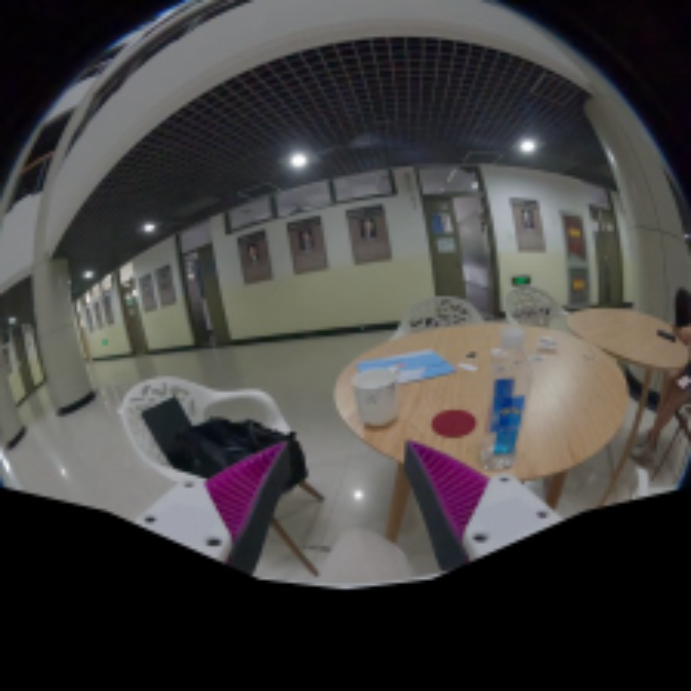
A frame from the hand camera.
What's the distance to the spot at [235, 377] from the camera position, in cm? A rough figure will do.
318 cm
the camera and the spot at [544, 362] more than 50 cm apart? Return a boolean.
true
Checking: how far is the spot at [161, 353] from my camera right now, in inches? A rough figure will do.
212 in
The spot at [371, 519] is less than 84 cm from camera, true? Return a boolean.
false
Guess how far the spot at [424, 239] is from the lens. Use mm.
4381 mm
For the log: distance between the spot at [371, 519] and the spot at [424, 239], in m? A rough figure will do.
4.45 m
